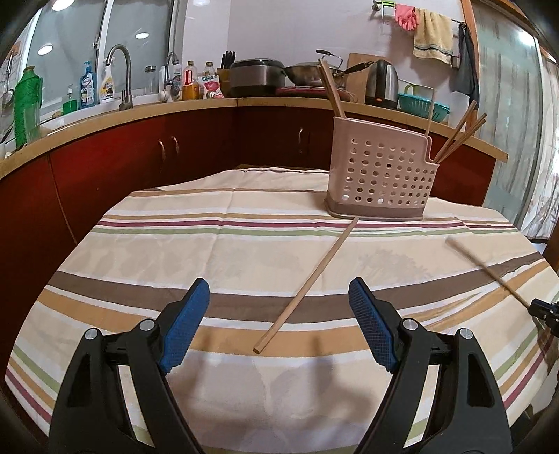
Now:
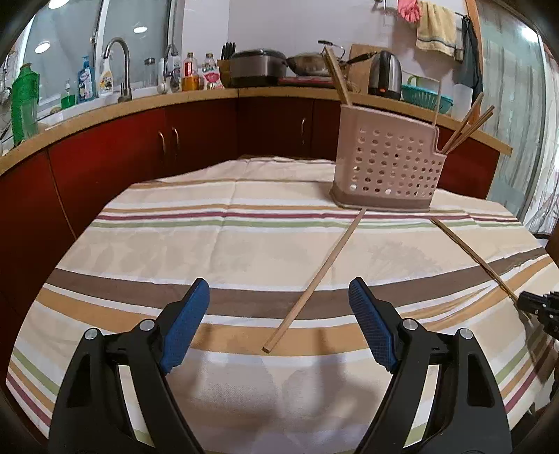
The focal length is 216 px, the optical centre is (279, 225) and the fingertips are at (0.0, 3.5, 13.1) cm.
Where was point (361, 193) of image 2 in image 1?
[354, 203]
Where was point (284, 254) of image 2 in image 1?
[277, 261]
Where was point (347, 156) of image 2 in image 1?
[340, 167]
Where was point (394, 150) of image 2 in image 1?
[385, 160]
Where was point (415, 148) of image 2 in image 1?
[407, 158]
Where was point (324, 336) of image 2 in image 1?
[313, 338]
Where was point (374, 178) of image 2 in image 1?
[366, 188]
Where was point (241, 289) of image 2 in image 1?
[235, 294]
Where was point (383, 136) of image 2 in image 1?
[375, 147]
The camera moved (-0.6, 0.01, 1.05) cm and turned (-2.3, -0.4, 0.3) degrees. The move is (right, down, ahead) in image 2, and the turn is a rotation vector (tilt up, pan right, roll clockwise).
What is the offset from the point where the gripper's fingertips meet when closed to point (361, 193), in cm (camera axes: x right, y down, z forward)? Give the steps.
In image 1: (354, 203)
Lens distortion: small
With the camera's turn undone = (354, 203) rotated by (2.3, 0.4, -0.3) degrees = (356, 194)
Disparity in x = 356 - 361 = -5 px, too small to triangulate
Estimated depth ~ 29.1 cm
Right of the camera ~ 11.8 cm
Down from the camera ~ -4.5 cm
Offset = (right, down, depth) - fingertips = (11.8, -4.5, 29.1) - (0.0, 3.5, 13.1) = (11.8, -8.0, 16.0) cm
Is that point where the fingertips would close? no
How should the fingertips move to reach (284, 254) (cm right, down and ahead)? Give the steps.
In image 1: (277, 261)
Lens distortion: small
With the camera's turn undone = (277, 261) rotated by (2.3, 0.4, -0.3) degrees = (279, 252)
Disparity in x = 279 - 284 = -5 px, too small to triangulate
Estimated depth ~ 21.9 cm
Right of the camera = (x - centre x) * depth / focal length = (284 - 279) * 21.9 / 216 = 0.5 cm
Down from the camera = (y - centre y) * depth / focal length = (254 - 225) * 21.9 / 216 = 2.9 cm
Offset = (right, down, depth) - fingertips = (0.5, 2.9, 21.9) - (0.0, 3.5, 13.1) = (0.5, -0.6, 8.8) cm
Is that point where the fingertips would close? no
